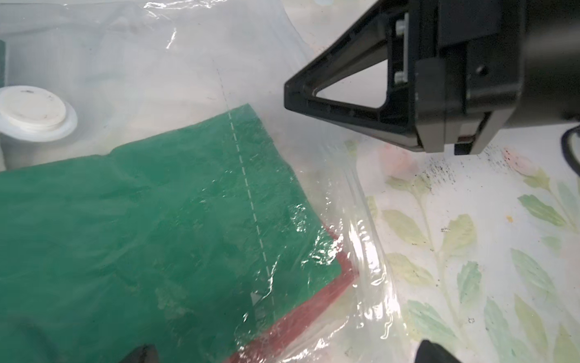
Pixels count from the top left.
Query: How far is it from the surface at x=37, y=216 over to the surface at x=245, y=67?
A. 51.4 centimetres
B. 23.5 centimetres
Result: B
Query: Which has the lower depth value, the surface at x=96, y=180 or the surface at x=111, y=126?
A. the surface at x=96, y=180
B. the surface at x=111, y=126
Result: A
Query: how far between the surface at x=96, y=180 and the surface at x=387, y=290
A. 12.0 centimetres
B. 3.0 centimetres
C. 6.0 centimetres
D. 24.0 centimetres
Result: D
